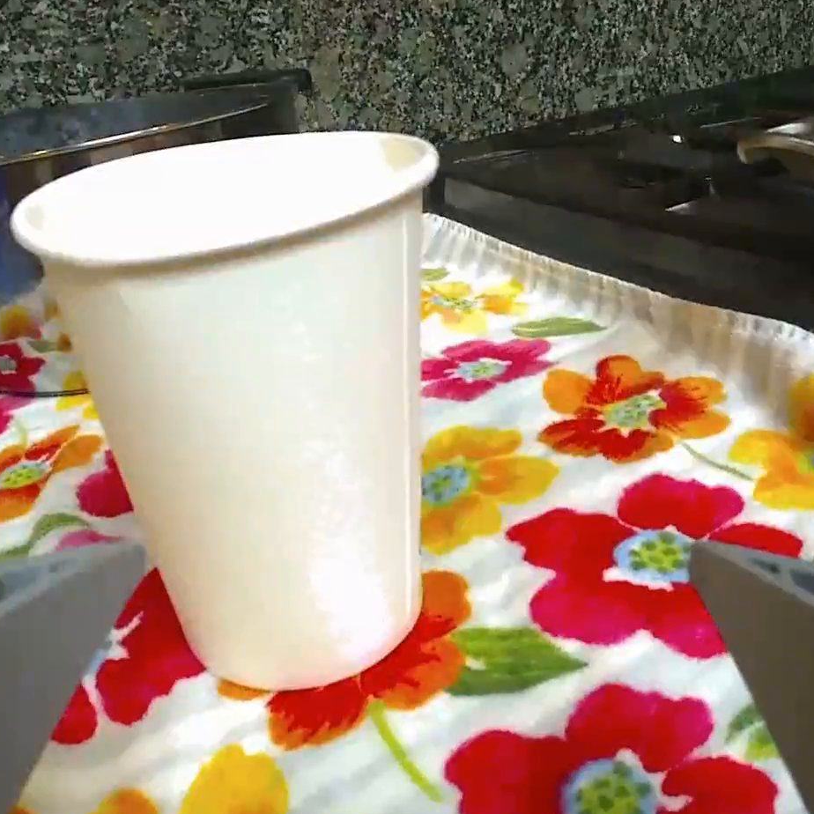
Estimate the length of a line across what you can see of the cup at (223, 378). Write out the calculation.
True size ≈ 12.4 cm
Edges: (223, 140), (223, 682)
Apparent size = 682 − 140 = 542 px
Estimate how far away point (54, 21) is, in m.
0.547
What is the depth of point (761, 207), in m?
0.407
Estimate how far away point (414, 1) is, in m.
0.662
